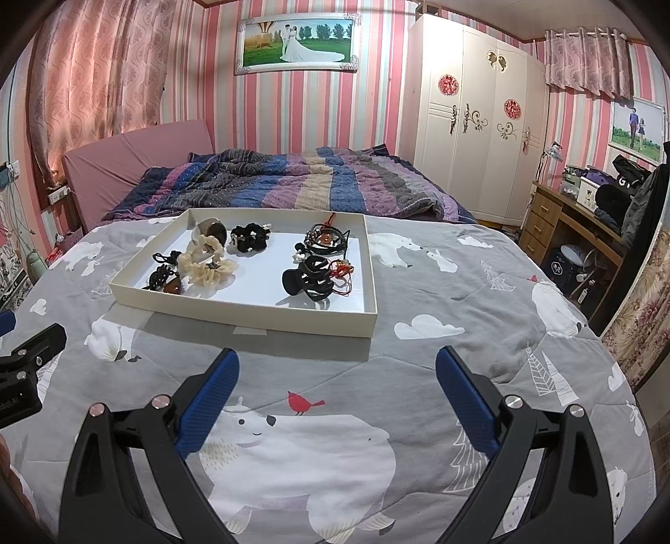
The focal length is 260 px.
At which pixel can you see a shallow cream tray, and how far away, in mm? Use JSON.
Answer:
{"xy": [251, 312], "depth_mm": 235}

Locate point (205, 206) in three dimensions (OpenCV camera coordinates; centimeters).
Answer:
(-64.8, -34.4, 113.9)

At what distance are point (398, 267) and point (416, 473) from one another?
0.264m

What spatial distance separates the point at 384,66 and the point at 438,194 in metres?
2.023

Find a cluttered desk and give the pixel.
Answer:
[586,218]

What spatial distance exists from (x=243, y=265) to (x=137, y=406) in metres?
0.229

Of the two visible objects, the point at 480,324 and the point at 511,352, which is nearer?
the point at 511,352

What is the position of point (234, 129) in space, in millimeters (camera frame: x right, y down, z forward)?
(-1159, -1671, 2456)

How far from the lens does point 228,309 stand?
9.22 inches

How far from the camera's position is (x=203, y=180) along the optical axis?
4.879 feet

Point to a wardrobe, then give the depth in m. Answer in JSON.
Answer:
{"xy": [473, 117], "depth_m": 1.857}

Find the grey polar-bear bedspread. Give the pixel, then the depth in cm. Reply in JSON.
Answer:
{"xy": [461, 293], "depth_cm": 31.2}

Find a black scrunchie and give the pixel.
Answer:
(249, 237)

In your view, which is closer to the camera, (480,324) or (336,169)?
(480,324)

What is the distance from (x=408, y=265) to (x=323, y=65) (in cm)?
278.8

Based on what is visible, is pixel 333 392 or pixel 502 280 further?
pixel 502 280

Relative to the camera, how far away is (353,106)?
2.358 metres

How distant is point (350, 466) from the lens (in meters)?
0.146

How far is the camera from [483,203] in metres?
2.360

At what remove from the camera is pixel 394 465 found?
146 mm

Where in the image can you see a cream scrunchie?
(205, 260)

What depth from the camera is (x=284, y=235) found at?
1.350 ft

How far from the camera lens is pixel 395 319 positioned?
0.897ft
